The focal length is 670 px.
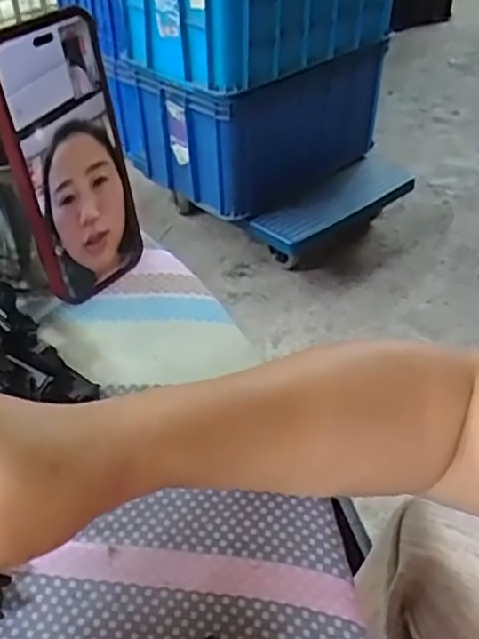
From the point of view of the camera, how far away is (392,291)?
180.4 cm

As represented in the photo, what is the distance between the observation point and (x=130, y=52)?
6.041 ft

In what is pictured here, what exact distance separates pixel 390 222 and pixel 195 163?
638mm

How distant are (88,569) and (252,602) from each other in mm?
74

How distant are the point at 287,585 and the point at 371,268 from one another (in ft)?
5.715

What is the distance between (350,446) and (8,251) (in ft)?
0.871

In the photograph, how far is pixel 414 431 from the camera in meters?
0.304

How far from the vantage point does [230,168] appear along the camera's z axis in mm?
1744

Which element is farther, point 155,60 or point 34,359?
point 155,60

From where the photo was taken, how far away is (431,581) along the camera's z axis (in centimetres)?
37.0

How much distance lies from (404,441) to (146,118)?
175.6 centimetres

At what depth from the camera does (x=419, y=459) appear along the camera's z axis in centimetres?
31.2

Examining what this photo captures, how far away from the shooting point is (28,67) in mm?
369

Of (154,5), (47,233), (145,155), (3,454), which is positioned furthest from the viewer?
(145,155)

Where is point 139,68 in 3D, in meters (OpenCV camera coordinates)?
(-0.267, -0.654, 1.826)

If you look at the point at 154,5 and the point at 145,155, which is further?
the point at 145,155

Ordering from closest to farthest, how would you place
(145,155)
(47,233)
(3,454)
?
(3,454), (47,233), (145,155)

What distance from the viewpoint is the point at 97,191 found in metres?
0.429

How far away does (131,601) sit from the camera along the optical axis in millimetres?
274

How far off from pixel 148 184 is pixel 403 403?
188.4 centimetres

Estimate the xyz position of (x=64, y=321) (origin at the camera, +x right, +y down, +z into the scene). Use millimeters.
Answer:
(-111, 1, 421)

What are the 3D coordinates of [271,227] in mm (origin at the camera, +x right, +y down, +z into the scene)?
(82, -236, 1797)

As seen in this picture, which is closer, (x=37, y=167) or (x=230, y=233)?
(x=37, y=167)
